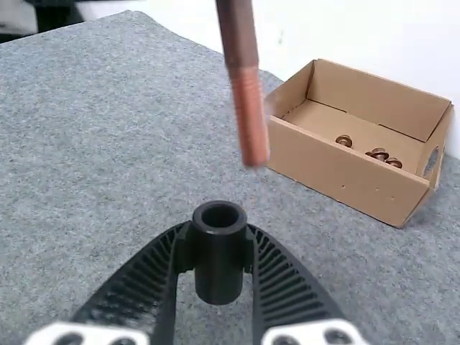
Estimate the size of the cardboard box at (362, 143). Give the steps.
Actual size: about 19.9 cm
Opposite edges: (271, 113), (440, 169)
Apparent size = sqrt((440 - 271)^2 + (169 - 113)^2) = 178 px
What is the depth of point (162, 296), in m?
0.090
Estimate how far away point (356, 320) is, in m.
0.266
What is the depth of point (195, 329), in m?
0.249
